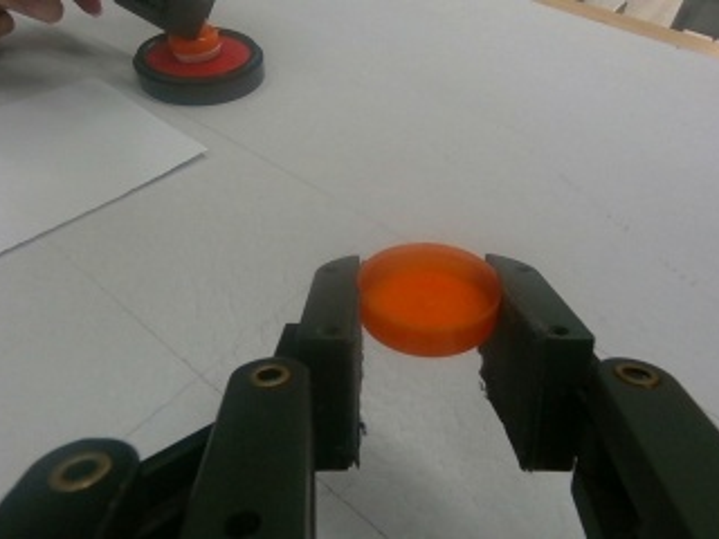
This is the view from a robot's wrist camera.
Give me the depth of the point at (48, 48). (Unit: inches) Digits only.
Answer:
11.6
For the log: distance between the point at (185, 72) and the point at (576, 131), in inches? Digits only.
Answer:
8.3
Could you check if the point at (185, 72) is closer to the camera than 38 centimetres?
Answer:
Yes.
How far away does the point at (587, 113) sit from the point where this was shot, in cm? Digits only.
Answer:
27.2
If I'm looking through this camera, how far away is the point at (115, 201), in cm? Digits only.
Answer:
20.5
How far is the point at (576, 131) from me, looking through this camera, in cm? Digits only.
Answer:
25.8
